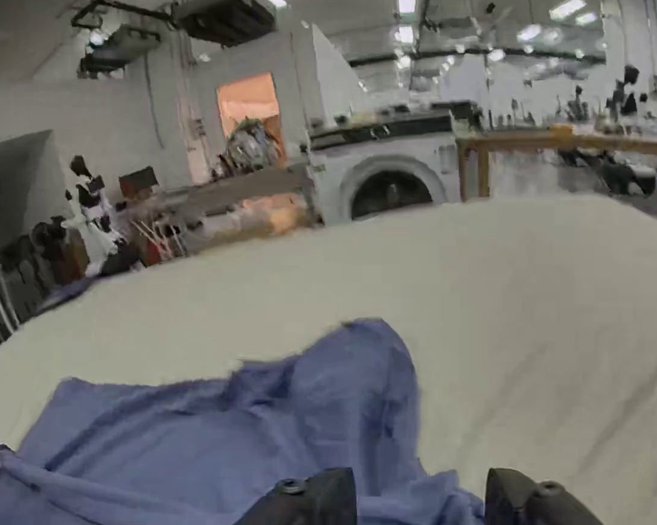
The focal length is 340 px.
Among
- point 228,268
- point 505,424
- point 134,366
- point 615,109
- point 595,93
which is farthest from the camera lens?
point 595,93

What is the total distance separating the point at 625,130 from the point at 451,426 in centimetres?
437.8

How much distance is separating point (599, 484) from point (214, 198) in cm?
172.1

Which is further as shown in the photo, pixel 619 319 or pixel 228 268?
pixel 228 268

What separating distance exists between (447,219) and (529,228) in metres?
0.21

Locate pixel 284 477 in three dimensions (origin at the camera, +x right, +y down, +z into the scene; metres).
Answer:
(-0.044, 0.165, 0.237)

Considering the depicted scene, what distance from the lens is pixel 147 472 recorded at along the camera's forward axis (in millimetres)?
276

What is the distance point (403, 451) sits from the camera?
20.7 cm

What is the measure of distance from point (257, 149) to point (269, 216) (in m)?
0.56

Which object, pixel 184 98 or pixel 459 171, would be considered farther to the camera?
pixel 184 98

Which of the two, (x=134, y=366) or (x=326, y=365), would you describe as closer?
(x=326, y=365)

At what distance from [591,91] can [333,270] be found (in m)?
7.04

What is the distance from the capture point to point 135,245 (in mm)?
3760

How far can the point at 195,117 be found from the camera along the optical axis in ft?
19.90

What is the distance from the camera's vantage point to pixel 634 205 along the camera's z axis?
8.313 feet

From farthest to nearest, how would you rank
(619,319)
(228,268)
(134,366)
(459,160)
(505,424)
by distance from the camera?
1. (459,160)
2. (228,268)
3. (134,366)
4. (619,319)
5. (505,424)

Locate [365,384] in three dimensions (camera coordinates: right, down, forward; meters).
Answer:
(0.028, 0.101, 0.272)

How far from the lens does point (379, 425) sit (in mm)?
235

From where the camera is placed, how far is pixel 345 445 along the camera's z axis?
0.738 ft

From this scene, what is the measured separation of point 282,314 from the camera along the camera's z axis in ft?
1.70

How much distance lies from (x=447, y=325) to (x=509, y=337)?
0.251 ft

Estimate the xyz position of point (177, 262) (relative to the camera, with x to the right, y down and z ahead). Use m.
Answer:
(-0.498, -0.016, 1.082)

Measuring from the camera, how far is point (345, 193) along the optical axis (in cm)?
144.3
